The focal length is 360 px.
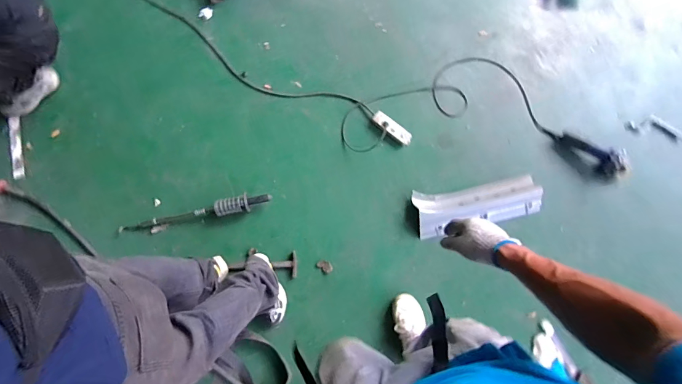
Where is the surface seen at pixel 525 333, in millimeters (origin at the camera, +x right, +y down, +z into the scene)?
(676, 519, 1320)

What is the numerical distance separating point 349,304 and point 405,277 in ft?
0.797

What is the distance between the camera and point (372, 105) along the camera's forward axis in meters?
1.507

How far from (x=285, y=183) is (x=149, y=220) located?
0.572 m

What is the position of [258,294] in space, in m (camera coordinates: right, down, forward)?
(-0.269, 0.335, 1.165)

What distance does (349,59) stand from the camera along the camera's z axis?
5.009 feet

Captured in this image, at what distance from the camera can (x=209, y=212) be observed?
143.9cm

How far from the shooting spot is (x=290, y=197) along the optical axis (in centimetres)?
142.2

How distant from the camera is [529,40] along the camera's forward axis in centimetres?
156.7

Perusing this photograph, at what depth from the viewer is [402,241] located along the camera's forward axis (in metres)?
1.401

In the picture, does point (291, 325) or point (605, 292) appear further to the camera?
point (291, 325)

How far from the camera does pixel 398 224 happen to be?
55.29 inches

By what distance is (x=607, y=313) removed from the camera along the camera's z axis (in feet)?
1.381

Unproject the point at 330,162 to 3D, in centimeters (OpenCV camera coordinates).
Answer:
(-4.2, -12.0, 143.9)

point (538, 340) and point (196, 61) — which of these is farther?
point (196, 61)

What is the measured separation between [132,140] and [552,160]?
173.4 cm

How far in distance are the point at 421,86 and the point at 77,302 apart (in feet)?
4.539

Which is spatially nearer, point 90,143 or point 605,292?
point 605,292

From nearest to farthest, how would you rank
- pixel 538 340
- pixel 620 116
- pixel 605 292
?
1. pixel 605 292
2. pixel 538 340
3. pixel 620 116

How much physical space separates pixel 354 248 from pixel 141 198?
895mm

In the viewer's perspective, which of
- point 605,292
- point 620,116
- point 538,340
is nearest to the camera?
point 605,292

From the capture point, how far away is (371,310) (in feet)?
4.406

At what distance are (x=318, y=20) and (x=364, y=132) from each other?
525 mm
